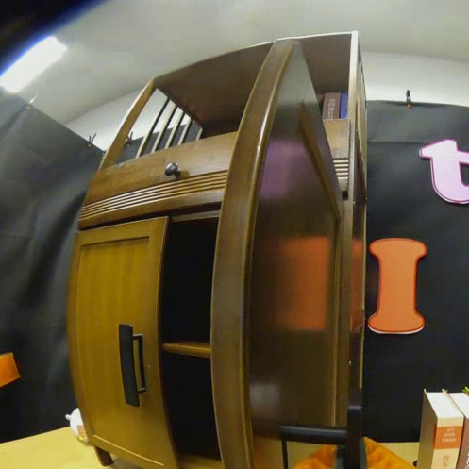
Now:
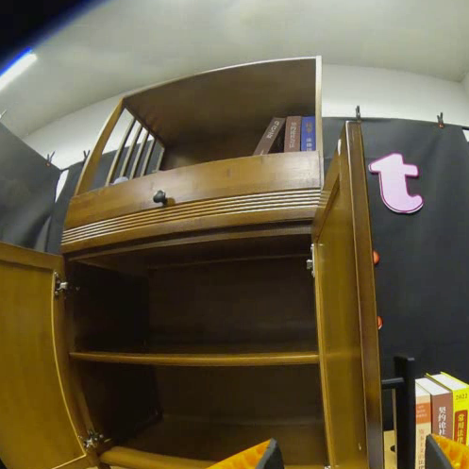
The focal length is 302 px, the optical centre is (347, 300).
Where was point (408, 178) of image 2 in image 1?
[462, 166]
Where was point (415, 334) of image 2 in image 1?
[459, 341]
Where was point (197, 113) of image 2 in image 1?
[230, 84]
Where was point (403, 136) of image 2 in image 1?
[457, 123]
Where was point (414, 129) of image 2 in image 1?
out of view
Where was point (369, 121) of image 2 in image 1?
[421, 105]
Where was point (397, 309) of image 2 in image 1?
[443, 311]
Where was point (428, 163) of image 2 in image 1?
out of view
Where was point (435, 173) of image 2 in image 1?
out of view
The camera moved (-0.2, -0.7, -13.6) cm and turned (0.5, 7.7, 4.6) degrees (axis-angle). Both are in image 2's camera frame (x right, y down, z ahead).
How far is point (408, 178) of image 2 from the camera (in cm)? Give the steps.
Same point in image 1: (462, 166)
Lens distortion: too large to triangulate
Depth by eye ≈ 116.6 cm
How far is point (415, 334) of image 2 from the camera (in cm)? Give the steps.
Same point in image 1: (459, 341)
Lens distortion: too large to triangulate
Depth by eye ≈ 110.6 cm
